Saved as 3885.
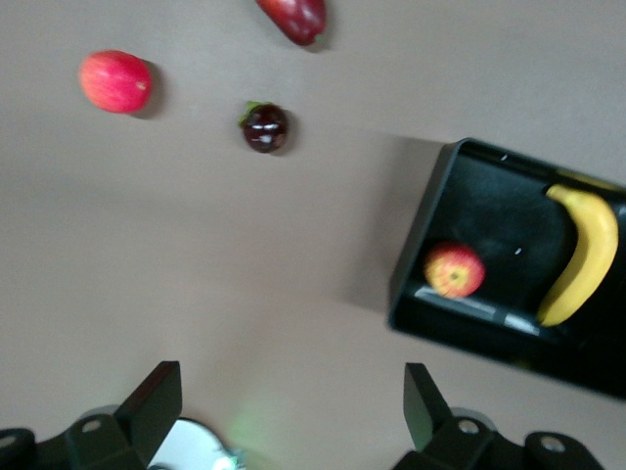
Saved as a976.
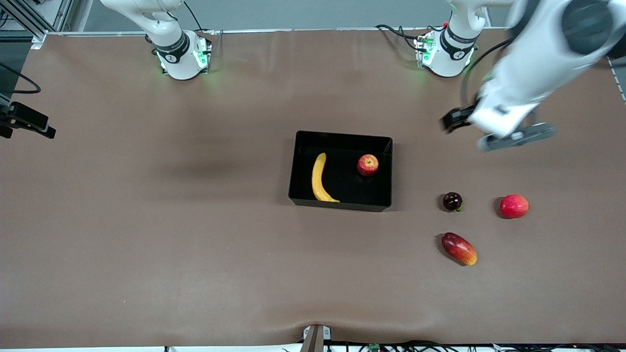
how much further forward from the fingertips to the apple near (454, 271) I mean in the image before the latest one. roughly 0.310 m
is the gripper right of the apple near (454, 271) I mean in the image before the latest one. no
